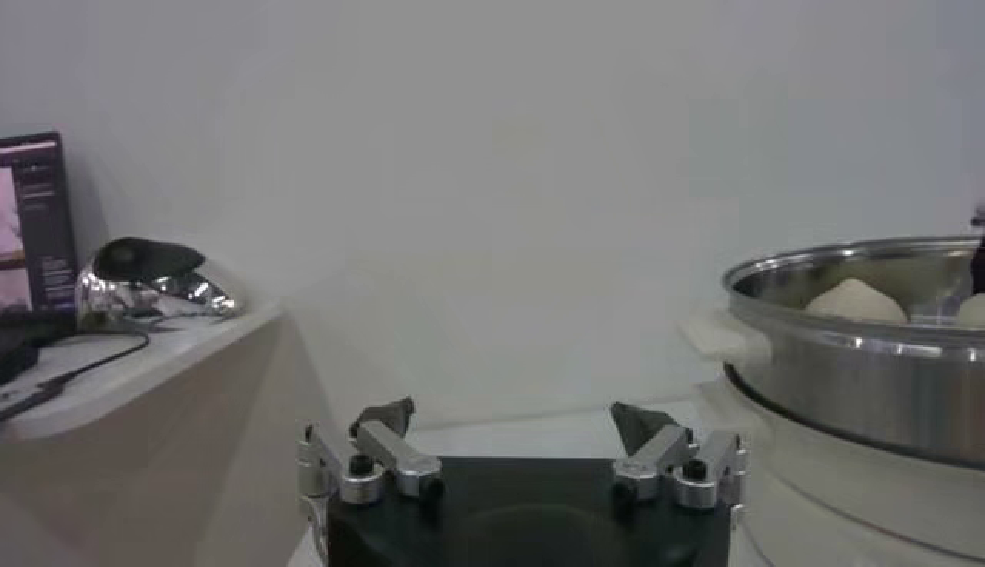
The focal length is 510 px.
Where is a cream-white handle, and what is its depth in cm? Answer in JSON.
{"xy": [727, 341], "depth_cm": 35.4}
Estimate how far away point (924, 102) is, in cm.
61.7
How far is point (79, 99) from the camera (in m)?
0.647
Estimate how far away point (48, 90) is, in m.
0.646
